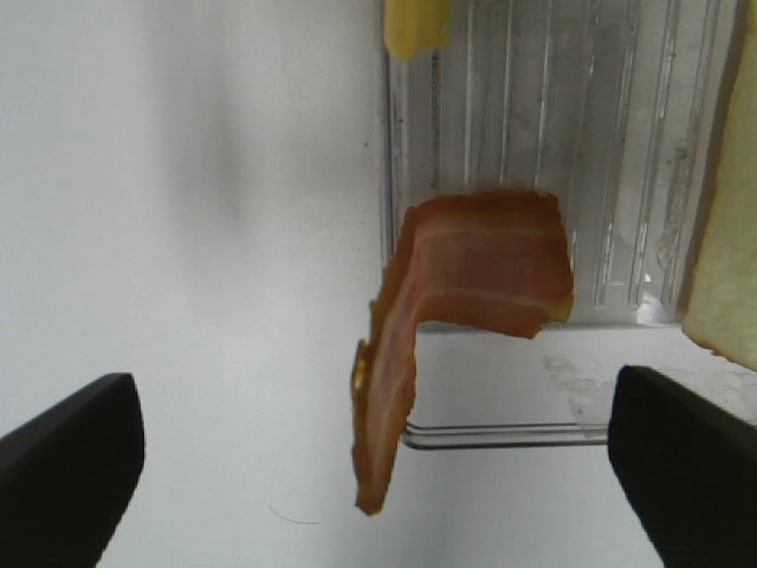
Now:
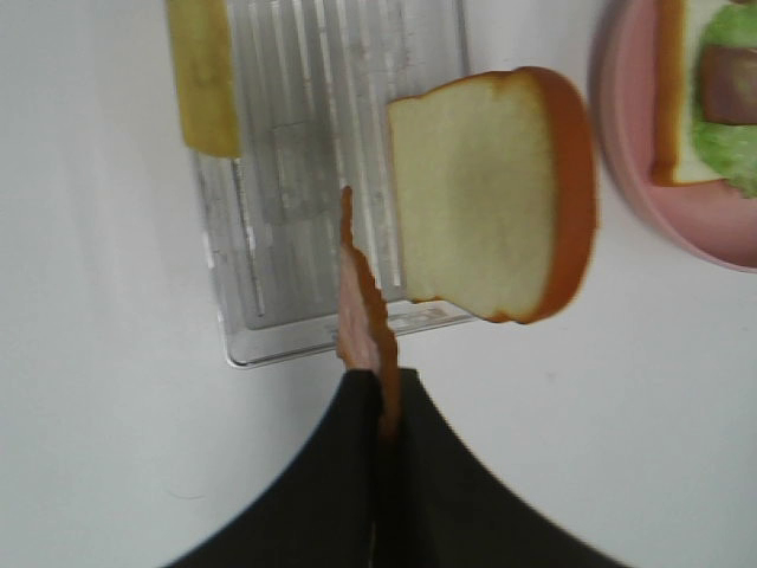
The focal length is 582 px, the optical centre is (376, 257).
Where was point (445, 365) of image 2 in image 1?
hidden
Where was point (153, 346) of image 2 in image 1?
[268, 329]
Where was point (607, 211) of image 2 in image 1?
out of view
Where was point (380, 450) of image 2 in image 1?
on the gripper
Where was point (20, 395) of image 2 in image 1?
[81, 367]
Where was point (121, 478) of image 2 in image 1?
[210, 486]
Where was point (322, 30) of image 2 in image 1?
out of view
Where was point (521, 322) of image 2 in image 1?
out of view
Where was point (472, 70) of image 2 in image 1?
out of view
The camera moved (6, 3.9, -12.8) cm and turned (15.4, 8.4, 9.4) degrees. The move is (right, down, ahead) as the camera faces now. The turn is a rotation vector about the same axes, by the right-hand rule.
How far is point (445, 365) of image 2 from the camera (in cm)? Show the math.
Same point in image 1: hidden, so can't triangulate
Estimated depth ≈ 34.1 cm
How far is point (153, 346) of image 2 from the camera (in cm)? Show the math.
Same point in image 1: (268, 329)
Lens distortion: small
Without the rotation = (268, 329) rotated by (-15.4, -8.4, -9.4) degrees = (193, 531)
Shift in y = 531 - 346 = 185 px
Pixels from centre = 531 - 257 = 274 px
Depth = (focal length * move down - pixels from centre * move ahead) / shift = (582 * 3.9 - 274 * (-12.8)) / 185 = (2269.8 - (-3507.2)) / 185 = 5777 / 185 = 31.2 cm
